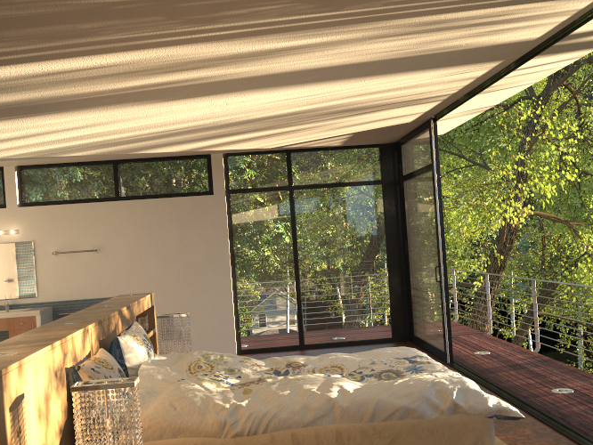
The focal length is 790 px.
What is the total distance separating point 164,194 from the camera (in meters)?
9.63

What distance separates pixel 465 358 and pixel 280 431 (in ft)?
15.8

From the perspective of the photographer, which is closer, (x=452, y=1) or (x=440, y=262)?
(x=452, y=1)

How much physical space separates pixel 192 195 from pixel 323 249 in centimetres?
174

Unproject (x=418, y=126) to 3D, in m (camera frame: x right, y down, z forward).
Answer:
(1.32, -1.03, 8.47)

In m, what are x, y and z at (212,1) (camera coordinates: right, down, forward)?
(-0.28, -0.73, 2.63)

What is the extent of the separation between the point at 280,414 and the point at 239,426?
8.1 inches

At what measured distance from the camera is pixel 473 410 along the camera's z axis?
148 inches

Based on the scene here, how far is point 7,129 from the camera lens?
3920mm

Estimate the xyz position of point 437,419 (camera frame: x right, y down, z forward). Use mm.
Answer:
(675, 945, 3735)

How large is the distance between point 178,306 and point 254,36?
668 centimetres

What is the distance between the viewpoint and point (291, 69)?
13.2ft

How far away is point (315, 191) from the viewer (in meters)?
9.77

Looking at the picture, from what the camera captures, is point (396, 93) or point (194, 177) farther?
point (194, 177)

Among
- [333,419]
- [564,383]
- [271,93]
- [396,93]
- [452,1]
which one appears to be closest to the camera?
[452,1]

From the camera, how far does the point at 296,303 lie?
31.9 feet

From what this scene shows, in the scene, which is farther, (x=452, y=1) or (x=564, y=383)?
(x=564, y=383)

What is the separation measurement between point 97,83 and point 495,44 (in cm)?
238

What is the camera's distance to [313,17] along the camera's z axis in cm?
311

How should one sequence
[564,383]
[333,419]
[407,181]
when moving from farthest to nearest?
[407,181] → [564,383] → [333,419]

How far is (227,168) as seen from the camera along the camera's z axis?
9.71 m

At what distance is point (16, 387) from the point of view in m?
2.93

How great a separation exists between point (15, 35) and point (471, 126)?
51.2ft
